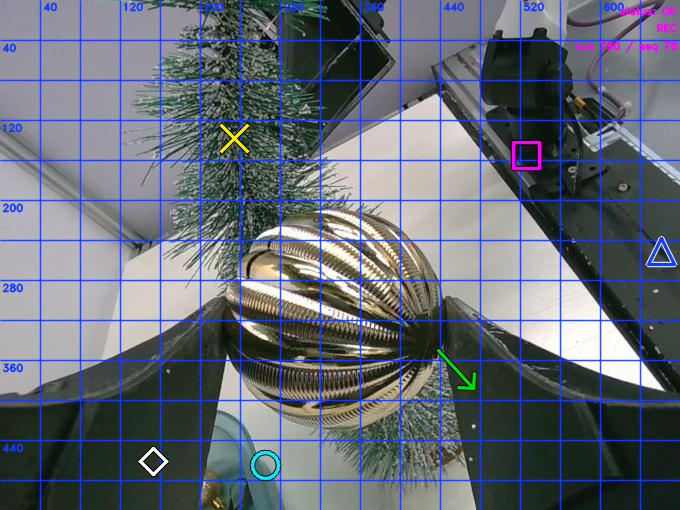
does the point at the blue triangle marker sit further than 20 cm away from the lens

yes

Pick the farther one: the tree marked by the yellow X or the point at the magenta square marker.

point at the magenta square marker

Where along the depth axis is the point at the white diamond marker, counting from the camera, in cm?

8.2

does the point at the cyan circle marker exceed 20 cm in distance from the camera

yes

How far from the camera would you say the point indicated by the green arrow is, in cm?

11.1

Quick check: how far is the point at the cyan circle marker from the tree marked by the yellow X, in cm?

39.5

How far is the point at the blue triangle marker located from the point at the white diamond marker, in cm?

46.9

